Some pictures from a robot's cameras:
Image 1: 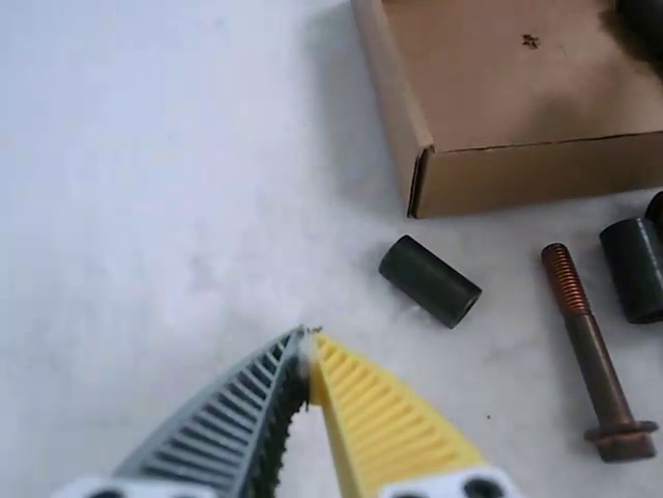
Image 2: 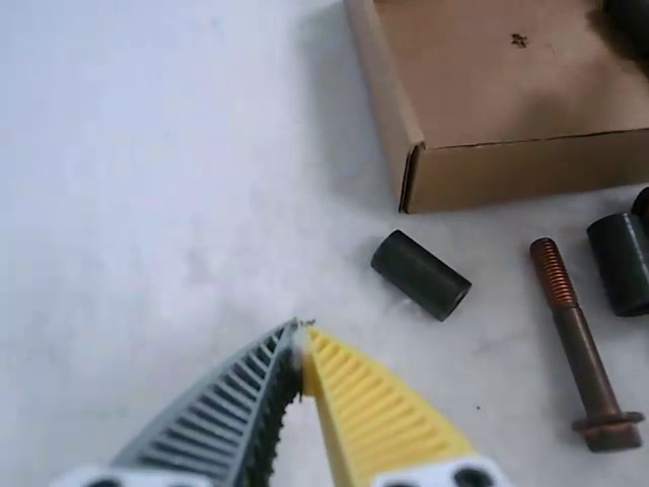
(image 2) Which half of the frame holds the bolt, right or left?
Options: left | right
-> right
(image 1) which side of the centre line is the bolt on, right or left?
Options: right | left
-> right
